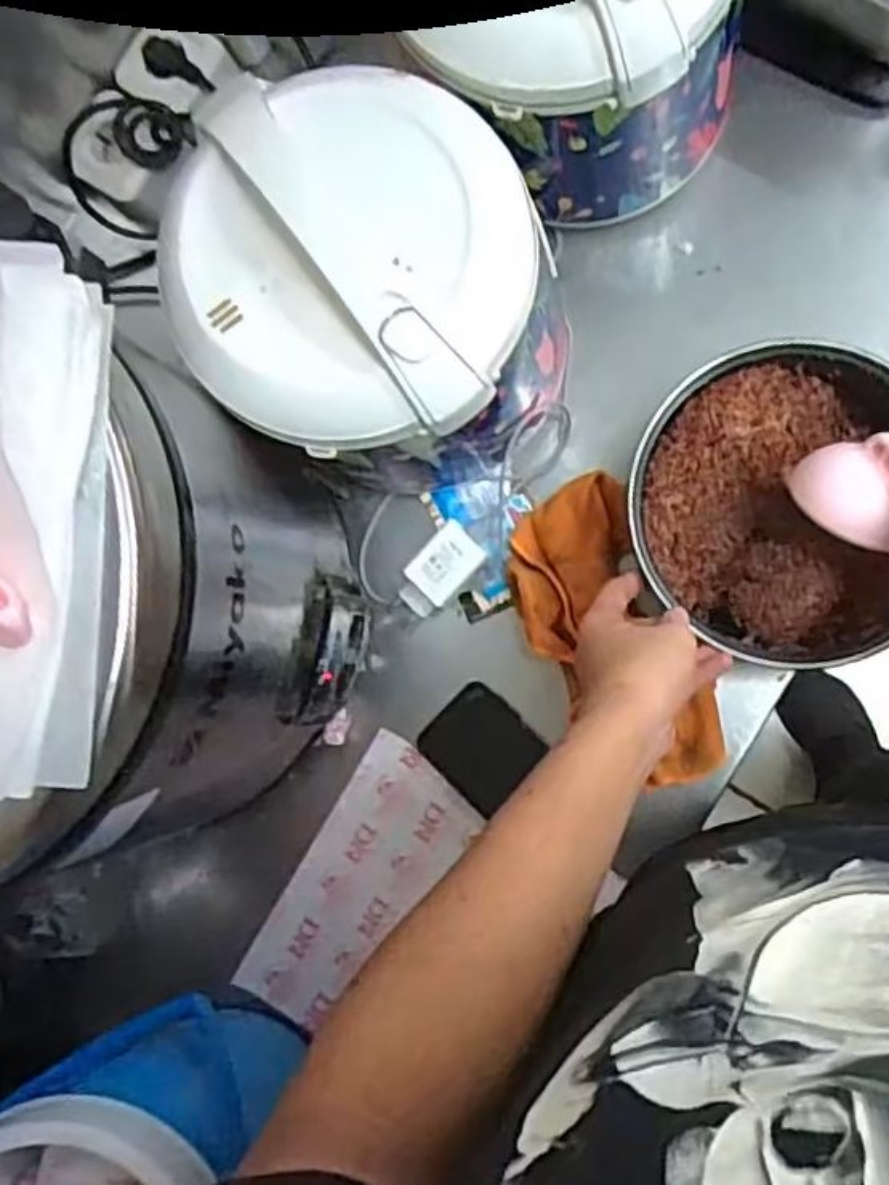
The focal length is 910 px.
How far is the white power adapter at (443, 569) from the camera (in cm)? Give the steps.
Edges: (470, 536), (408, 607)
True span ≈ 7.9 cm
Span in the image = sqrt((470 - 408)^2 + (607 - 536)^2) = 94 px
Depth = focal length * true span / span in the image = 910 * 7.9 / 94 = 76.5 cm
